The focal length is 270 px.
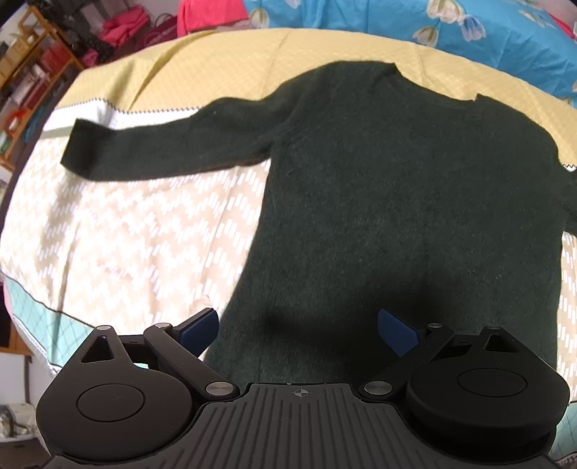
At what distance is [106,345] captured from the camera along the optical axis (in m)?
0.080

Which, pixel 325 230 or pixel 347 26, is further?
pixel 347 26

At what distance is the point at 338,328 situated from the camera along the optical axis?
23.0cm

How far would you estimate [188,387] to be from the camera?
65 mm

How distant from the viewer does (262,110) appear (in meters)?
0.306

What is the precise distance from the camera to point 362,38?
353mm

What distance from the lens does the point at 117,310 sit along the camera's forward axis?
0.265 meters

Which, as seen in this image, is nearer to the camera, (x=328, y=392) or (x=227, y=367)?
(x=328, y=392)

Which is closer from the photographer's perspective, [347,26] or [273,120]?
[273,120]

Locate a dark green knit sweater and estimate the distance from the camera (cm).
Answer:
(396, 202), 26.6 cm

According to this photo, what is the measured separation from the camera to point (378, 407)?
5.5 centimetres

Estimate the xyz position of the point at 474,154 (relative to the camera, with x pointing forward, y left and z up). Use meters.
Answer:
(0.257, -0.208, 0.107)

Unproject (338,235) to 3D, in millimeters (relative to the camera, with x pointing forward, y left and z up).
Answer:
(262, -39, 9)

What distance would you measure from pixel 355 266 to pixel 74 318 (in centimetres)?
37.1

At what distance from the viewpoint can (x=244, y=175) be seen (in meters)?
0.311

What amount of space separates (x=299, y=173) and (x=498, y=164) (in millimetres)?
244

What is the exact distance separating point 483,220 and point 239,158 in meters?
0.290

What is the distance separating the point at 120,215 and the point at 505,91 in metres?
0.633

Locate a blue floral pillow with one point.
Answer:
(468, 32)
